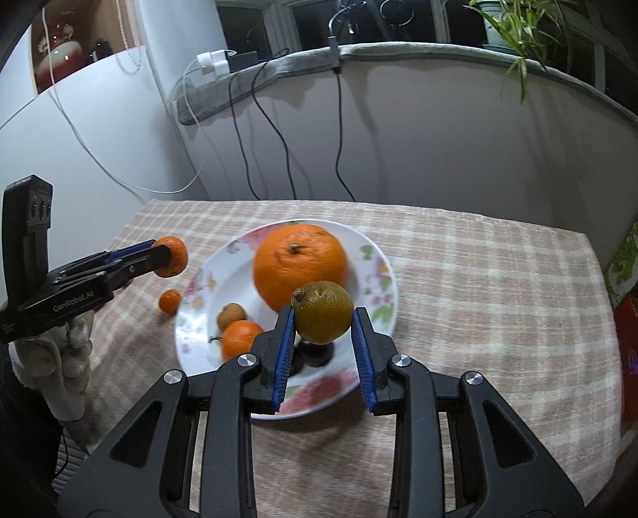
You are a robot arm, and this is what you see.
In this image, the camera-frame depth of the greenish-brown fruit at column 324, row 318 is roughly 0.111 metres.
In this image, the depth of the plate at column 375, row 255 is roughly 0.188 metres.
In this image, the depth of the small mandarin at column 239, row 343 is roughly 0.149 metres.
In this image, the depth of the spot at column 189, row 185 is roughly 0.593 metres.
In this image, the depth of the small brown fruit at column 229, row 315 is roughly 0.179 metres.
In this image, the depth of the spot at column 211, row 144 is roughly 0.516 metres.
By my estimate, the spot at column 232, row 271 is 0.223 metres from the camera.
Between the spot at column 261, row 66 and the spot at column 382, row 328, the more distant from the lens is the spot at column 261, row 66.
